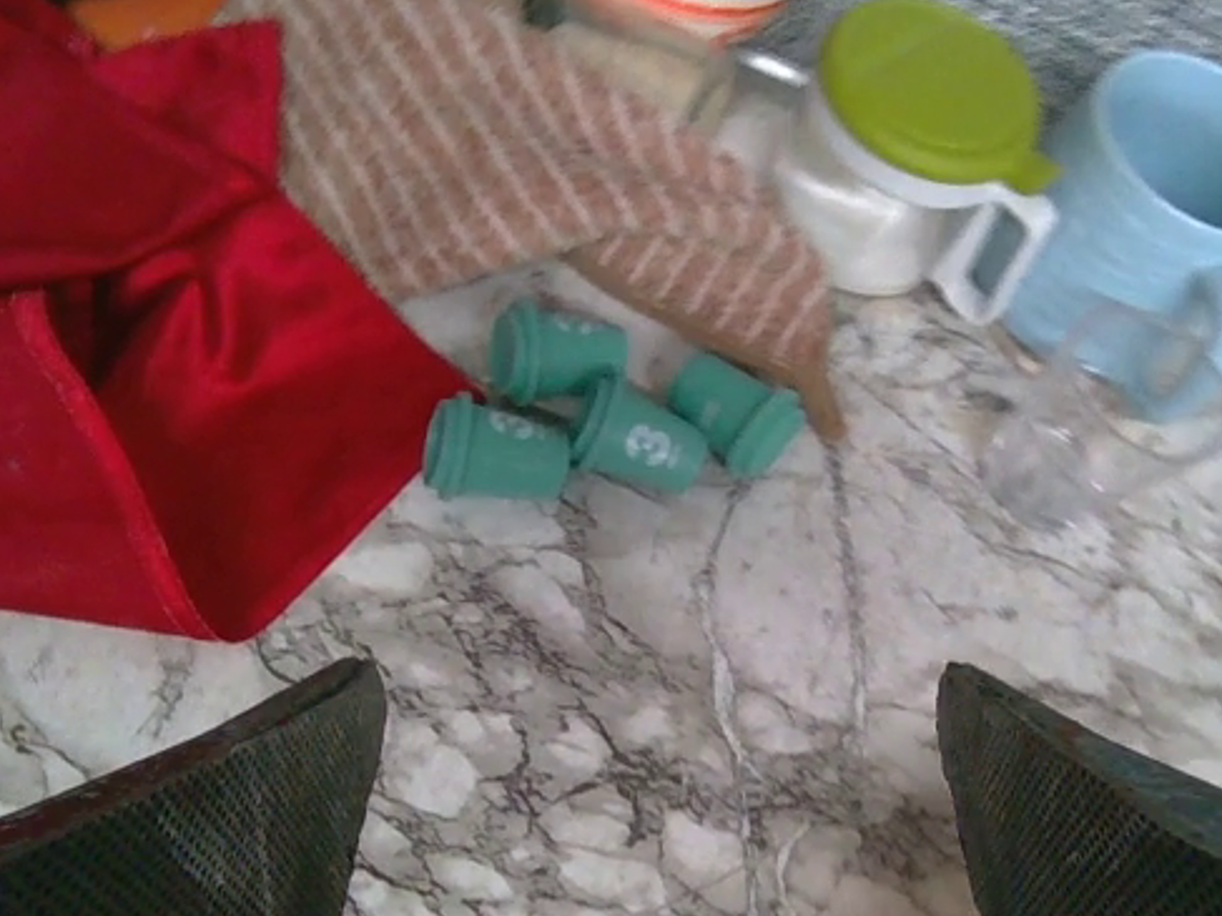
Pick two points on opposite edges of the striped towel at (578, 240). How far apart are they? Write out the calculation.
Actual size ≈ 27.3 cm
Edge pixels: (228, 7), (842, 416)
Size in the image = √((842 − 228)² + (416 − 7)²) = 738 px
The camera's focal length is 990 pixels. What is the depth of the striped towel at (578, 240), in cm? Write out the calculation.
Distance = focal length × actual size ÷ size in the image = 990 × 27.3 ÷ 738 = 36.6 cm
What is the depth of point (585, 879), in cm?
29.7
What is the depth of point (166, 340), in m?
0.32
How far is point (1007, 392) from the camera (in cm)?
40.7
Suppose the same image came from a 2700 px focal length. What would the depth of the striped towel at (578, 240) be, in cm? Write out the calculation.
Distance = focal length × actual size ÷ size in the image = 2700 × 27.3 ÷ 738 = 99.9 cm
